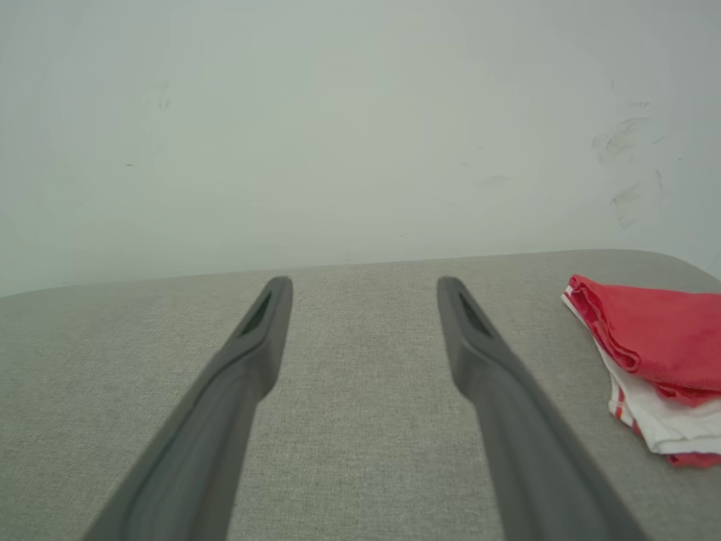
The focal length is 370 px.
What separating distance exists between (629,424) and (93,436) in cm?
37.9

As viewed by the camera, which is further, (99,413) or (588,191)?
(588,191)

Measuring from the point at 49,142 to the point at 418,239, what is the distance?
71.1cm

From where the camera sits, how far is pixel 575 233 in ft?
2.05

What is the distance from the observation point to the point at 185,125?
624mm

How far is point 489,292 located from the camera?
397mm

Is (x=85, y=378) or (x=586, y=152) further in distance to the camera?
(x=586, y=152)

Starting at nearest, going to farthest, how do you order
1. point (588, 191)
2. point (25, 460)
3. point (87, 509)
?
1. point (87, 509)
2. point (25, 460)
3. point (588, 191)

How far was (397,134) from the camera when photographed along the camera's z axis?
0.59 meters

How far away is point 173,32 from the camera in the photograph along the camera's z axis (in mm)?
566

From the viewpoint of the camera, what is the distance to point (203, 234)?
70.2 centimetres

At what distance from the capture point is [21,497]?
237mm

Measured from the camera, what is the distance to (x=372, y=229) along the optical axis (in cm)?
66.3

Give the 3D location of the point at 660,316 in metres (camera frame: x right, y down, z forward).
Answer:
(0.228, 0.035, 0.275)

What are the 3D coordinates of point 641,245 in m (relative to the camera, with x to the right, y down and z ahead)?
(0.480, -0.043, 0.620)

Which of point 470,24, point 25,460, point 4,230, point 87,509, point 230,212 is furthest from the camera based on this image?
point 4,230

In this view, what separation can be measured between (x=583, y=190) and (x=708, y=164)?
190mm

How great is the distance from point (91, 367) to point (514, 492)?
412 mm

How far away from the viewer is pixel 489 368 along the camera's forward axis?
7.7 centimetres

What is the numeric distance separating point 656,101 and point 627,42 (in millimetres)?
99

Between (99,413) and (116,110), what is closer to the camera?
(99,413)

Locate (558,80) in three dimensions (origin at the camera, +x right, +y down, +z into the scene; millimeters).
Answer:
(293, -283, 536)

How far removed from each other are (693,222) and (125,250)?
1044 mm
